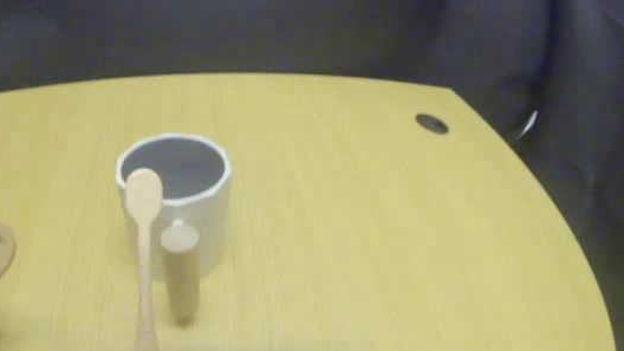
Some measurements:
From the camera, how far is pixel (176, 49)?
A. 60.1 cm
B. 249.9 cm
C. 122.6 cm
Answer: A
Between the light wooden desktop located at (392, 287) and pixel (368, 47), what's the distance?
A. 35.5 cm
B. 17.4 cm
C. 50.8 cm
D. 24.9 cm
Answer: C
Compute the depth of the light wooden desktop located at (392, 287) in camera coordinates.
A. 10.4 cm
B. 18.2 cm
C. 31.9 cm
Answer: C
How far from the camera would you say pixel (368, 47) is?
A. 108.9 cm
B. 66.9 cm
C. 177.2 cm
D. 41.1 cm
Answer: B
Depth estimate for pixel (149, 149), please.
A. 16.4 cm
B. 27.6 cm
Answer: B
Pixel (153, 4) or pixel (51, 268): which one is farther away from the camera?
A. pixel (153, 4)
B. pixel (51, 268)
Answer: A
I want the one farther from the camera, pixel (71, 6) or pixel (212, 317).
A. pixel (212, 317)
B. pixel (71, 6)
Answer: B
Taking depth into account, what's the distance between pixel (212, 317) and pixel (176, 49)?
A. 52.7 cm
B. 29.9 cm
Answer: A
